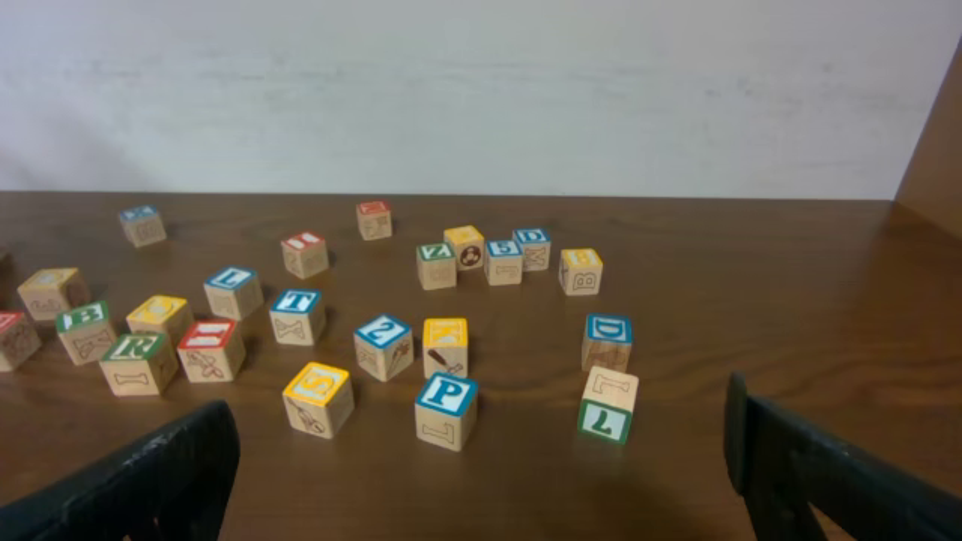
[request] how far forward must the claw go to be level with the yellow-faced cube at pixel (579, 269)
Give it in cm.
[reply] Looks like 31.5 cm.
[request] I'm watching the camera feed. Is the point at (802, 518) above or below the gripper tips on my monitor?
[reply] In the 2D image, the point at (802, 518) is below the gripper tips.
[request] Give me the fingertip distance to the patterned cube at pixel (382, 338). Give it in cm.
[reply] Something like 24.7 cm.
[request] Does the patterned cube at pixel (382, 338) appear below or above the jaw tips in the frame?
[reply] In the frame, the patterned cube at pixel (382, 338) is above the jaw tips.
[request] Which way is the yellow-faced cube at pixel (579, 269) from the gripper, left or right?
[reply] Pretty sure it's right.
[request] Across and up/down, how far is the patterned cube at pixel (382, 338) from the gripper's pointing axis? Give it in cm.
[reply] It's 6.5 cm left and 11.1 cm down.
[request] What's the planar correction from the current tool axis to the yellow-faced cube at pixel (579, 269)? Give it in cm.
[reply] You'd move 8.7 cm right and 10.6 cm down.
